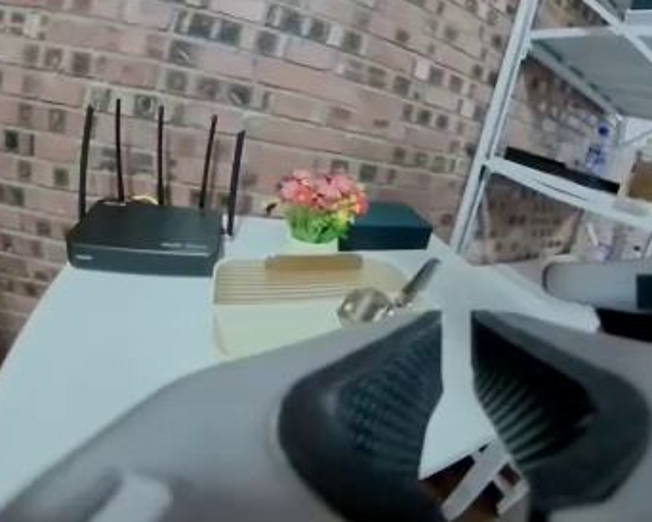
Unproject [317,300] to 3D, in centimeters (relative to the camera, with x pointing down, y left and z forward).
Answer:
(3.7, 0.9, 29.5)

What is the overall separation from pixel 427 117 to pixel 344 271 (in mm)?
549

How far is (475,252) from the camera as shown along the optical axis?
96.1 cm

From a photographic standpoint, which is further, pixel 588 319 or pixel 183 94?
pixel 588 319

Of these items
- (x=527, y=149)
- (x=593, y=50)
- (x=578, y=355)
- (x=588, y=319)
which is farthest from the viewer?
(x=527, y=149)

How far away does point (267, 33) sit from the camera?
50.4 centimetres

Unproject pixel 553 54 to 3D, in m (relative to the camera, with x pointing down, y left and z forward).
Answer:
(-0.632, -0.677, 0.542)

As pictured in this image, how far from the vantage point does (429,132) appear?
0.687 meters

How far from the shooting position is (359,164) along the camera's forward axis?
0.701m

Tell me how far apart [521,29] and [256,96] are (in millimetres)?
739

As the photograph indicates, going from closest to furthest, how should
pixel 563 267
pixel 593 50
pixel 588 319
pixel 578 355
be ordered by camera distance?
pixel 578 355
pixel 563 267
pixel 593 50
pixel 588 319

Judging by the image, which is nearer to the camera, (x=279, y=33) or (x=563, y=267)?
(x=563, y=267)

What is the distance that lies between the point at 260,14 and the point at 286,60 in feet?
0.367

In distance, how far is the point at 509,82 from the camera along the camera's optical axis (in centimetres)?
58.3

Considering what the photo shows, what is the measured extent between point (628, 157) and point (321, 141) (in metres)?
1.592

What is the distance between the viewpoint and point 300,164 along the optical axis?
67.3 centimetres

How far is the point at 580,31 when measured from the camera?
0.358 meters

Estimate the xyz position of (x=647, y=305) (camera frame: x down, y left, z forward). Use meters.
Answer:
(0.039, -0.156, 0.093)

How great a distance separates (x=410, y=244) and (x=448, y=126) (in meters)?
0.358

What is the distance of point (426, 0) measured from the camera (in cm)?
48.8

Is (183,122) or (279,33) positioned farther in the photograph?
(183,122)

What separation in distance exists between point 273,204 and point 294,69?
298 mm

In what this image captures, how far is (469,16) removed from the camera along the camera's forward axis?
1.681 ft
